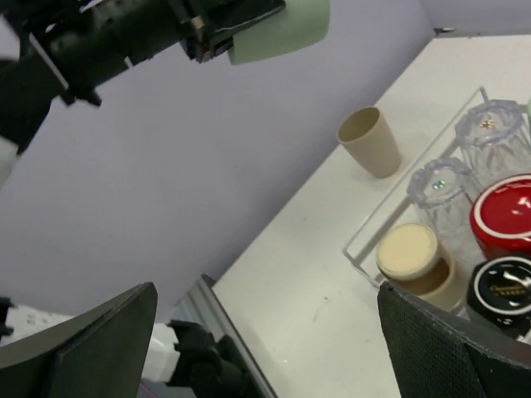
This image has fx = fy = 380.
Question: If every pixel's x is replaced by image width minus x, does the tan cup seen at [368, 119] then sit to the right or left of the red mug seen at [520, 215]?
Answer: right

Question: To keep the tan cup seen at [368, 119] from colliding with the red mug seen at [520, 215], which sideways direction in the image should it not be moved, right or left?
Answer: right

Question: If the camera fired its flash, would the tan cup seen at [368, 119] catch less of that light than the red mug seen at [520, 215]?
Answer: yes

Question: If someone viewed this photo upside down, would the red mug seen at [520, 215] look lower than the tan cup seen at [368, 119] to them?
Answer: no

